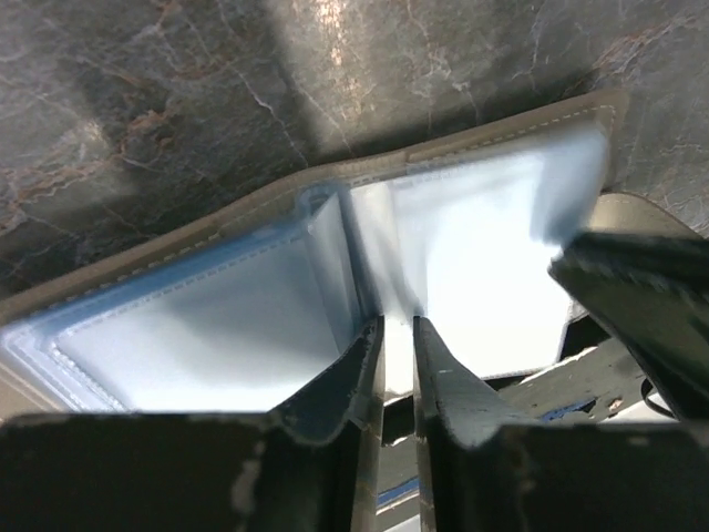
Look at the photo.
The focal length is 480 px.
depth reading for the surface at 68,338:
10.8 cm
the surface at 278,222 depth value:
10.6 cm
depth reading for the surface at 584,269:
11.2 cm
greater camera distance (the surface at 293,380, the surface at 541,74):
The surface at 293,380
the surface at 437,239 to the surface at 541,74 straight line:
4.7 cm
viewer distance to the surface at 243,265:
10.8 cm
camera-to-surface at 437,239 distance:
12.5 cm
